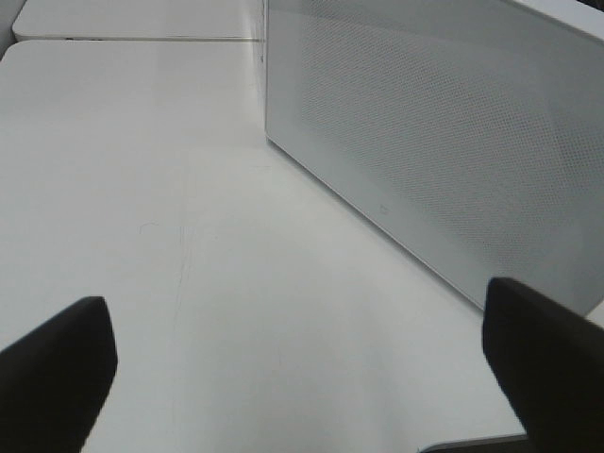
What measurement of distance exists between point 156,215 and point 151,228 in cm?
1.7

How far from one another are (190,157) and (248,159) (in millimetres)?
65

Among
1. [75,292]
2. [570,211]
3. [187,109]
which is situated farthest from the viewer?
[187,109]

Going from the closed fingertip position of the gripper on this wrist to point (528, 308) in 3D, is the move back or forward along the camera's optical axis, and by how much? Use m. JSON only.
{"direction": "back", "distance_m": 0.020}

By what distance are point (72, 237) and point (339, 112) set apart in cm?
27.2

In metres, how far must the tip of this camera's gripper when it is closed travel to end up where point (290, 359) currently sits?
0.268

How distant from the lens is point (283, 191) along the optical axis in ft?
1.622

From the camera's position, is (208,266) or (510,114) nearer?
(510,114)

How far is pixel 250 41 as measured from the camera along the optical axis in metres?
0.690

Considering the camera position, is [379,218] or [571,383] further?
[379,218]

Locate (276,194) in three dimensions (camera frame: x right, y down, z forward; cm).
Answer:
(-2.6, -1.2, 49.1)

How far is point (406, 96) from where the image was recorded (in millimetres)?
356

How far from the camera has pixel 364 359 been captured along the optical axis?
1.237 ft

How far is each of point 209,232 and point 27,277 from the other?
0.158 meters

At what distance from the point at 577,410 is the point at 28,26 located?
78.7 centimetres

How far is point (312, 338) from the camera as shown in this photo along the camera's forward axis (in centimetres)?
38.6

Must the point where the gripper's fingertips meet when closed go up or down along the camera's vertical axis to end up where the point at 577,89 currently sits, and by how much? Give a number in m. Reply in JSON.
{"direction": "up", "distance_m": 0.097}

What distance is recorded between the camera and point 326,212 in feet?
1.570

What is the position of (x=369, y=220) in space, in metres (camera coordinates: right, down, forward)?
(0.071, 0.015, 0.476)

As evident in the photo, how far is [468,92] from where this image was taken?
1.037 ft

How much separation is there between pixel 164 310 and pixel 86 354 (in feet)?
0.982

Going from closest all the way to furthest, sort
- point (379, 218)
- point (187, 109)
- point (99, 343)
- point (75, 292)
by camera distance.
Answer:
point (99, 343) → point (75, 292) → point (379, 218) → point (187, 109)

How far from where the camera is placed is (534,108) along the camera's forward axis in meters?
0.287

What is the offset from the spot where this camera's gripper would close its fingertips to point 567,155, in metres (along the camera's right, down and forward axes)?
(0.162, -0.063, 0.165)

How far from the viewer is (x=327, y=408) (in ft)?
1.147

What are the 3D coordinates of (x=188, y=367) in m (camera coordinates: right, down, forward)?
(-0.087, 0.125, 0.363)
